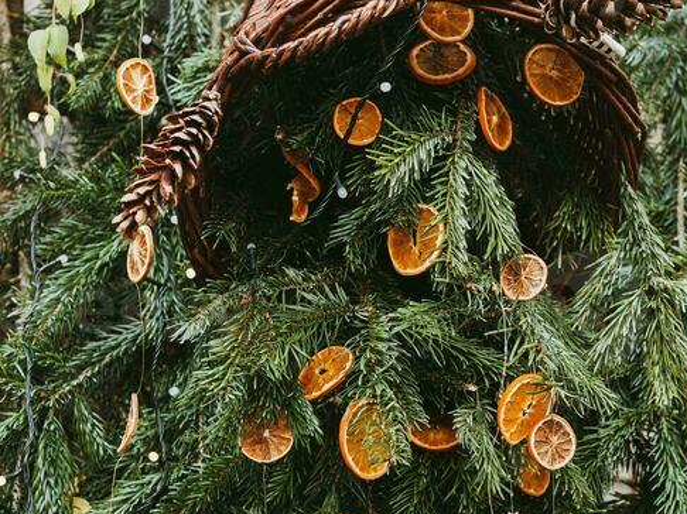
### Kindly provide the distance between the wicker basket located at (x=335, y=19) and the pine cone located at (x=621, y=2). Answer in metres.
That's roughly 0.25 m.

### Which is closer: the surface at (x=679, y=204), the wicker basket?
The closer one is the wicker basket.

### what depth is the dried orange slice located at (x=365, y=441) at
Answer in metres.
It's 1.67 m away.

### What depth does the camera see the pine cone located at (x=621, y=2) at, in metres?
The depth is 1.60 m.

### What depth does the camera see the surface at (x=574, y=123) at, in metres?
Its depth is about 1.73 m.

### Is the surface at (x=81, y=309) at less than 4 m from the camera? Answer yes or no.
Yes.

### How far does the camera sit from the surface at (x=293, y=470), in metres?
1.74 m, roughly.

